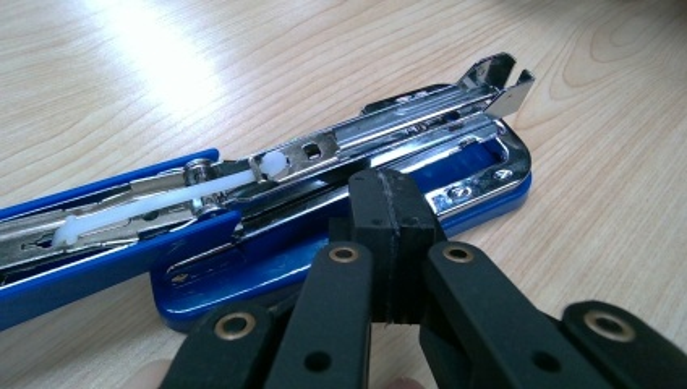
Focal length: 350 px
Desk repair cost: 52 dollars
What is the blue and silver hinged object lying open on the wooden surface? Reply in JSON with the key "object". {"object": "stapler"}
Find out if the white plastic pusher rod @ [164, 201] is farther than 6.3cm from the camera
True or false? true
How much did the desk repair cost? 52 dollars
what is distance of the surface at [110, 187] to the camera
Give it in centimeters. 9.3cm
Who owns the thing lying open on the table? The photo can't show that.
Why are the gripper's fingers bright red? They aren't red; they're black.
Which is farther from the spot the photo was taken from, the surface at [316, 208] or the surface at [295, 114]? the surface at [295, 114]
